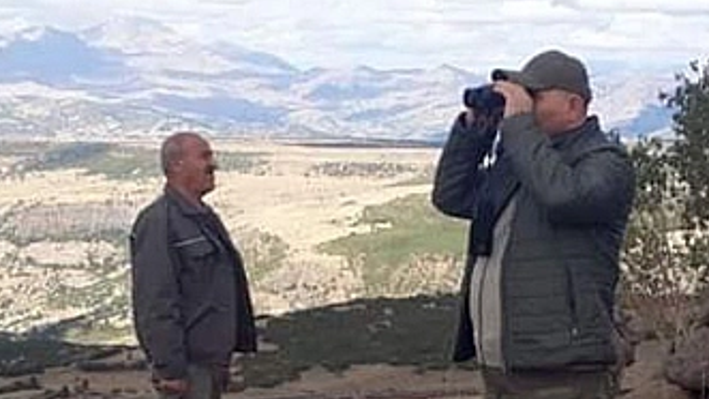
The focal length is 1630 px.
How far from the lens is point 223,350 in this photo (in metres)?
8.60

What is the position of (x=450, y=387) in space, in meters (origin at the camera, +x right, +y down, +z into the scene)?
(1.71, 3.33, 28.86)

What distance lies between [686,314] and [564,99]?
5618 mm

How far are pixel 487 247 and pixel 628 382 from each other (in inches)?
132

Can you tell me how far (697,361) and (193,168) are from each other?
2782mm

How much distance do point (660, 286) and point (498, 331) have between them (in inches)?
391

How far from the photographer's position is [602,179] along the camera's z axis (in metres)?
5.60

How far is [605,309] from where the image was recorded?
574 cm

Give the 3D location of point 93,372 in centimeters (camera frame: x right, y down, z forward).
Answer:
(-657, 436, 4175)

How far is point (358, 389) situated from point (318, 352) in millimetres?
8695

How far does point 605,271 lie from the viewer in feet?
19.0

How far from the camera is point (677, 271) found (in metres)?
15.9

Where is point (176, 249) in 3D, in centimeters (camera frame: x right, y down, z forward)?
(-90, 26, 842)

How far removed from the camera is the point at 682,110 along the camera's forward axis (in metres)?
16.3

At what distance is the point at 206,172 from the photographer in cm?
865

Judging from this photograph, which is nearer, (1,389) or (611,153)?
(611,153)

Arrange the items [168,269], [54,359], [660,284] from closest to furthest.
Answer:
[168,269] → [660,284] → [54,359]

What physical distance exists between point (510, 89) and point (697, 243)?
409 inches

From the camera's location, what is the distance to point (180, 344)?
841 cm

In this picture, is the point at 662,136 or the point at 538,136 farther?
the point at 662,136

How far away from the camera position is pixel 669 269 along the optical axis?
1579cm

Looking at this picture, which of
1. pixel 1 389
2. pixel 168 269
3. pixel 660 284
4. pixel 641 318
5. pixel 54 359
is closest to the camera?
pixel 168 269

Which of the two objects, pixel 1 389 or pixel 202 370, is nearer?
pixel 202 370
